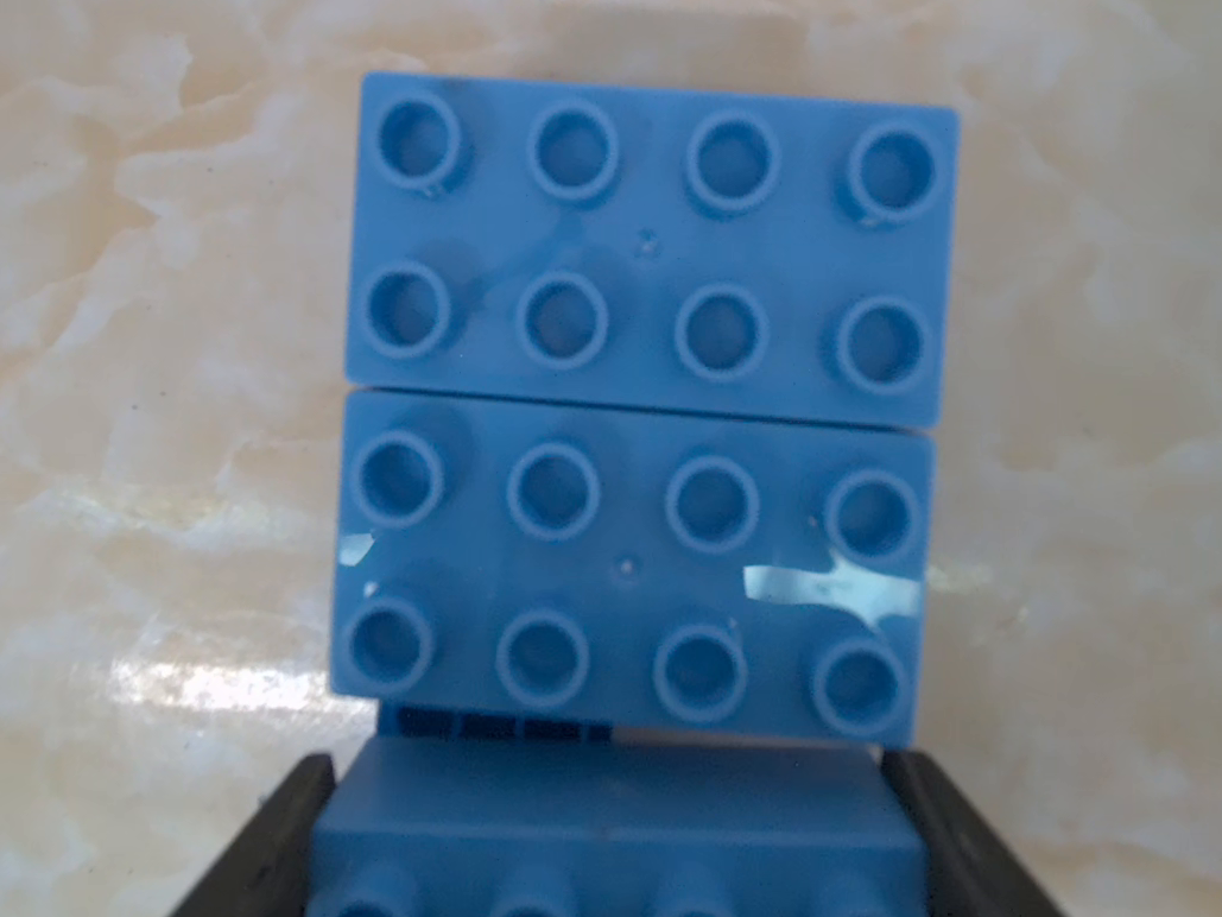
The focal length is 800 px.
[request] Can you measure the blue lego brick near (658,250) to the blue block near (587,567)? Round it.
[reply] Around 3 centimetres
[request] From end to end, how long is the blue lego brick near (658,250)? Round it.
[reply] Around 6 centimetres
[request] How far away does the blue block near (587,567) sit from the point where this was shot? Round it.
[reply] Around 8 centimetres
